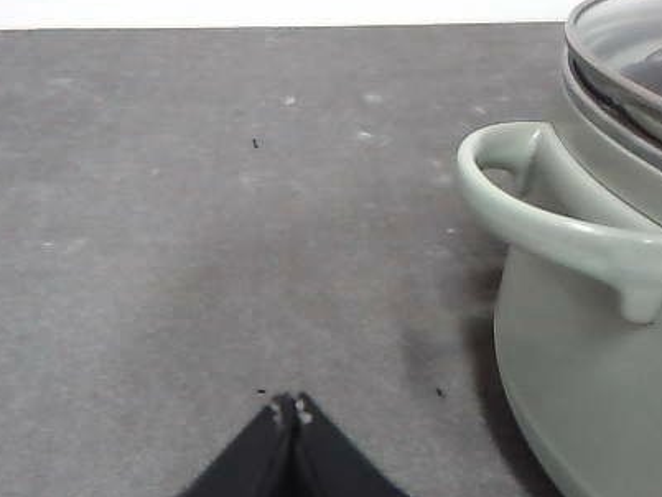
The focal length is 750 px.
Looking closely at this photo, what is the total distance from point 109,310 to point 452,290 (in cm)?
16.7

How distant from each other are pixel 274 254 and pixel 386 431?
136mm

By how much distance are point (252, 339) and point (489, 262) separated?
0.449 feet

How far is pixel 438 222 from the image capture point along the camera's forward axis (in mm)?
430

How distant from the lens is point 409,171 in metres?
0.485

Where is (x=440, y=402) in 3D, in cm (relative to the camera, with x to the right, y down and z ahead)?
(4.5, 6.3, 30.6)

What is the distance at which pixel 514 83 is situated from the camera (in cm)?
62.5

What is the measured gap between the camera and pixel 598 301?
0.678ft

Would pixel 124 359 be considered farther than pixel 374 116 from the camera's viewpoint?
No

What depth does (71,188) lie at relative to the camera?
452 mm

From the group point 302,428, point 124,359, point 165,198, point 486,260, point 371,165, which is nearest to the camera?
point 302,428

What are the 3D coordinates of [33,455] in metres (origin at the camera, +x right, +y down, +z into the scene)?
(-0.111, 0.077, 0.273)

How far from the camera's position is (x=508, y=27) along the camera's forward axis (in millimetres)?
760

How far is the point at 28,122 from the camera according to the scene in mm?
534

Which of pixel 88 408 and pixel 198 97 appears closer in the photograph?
pixel 88 408

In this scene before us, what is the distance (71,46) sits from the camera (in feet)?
2.260

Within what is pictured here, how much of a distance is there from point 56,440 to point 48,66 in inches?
17.66

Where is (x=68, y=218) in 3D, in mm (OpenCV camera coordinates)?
(-150, -17, 420)

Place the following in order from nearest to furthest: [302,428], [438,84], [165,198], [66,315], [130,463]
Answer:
[302,428], [130,463], [66,315], [165,198], [438,84]

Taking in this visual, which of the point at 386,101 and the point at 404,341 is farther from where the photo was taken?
the point at 386,101

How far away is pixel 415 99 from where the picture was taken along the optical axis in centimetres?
59.0

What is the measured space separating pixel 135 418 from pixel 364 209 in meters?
0.200

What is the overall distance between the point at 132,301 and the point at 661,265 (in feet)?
0.809
